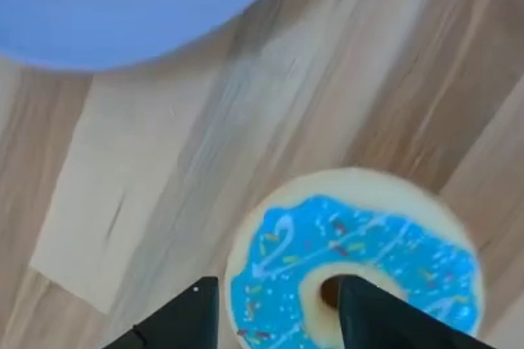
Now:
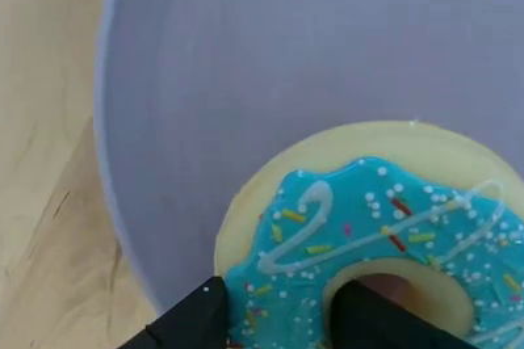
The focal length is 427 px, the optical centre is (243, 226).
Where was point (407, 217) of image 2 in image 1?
moved
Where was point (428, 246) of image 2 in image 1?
moved
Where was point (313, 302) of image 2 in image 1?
moved
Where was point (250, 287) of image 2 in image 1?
moved
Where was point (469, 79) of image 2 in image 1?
out of view
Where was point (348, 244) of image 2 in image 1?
moved
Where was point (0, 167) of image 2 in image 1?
out of view
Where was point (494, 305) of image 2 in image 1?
moved
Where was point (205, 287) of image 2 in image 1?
on the gripper
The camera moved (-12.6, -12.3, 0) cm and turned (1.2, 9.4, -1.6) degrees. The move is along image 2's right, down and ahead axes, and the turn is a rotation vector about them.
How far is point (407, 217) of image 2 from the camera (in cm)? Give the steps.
Same point in image 1: it moved, so can't triangulate
Depth by eye ≈ 8.3 cm
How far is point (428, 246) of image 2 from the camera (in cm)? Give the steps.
Same point in image 1: it moved, so can't triangulate
Depth by eye ≈ 8.4 cm
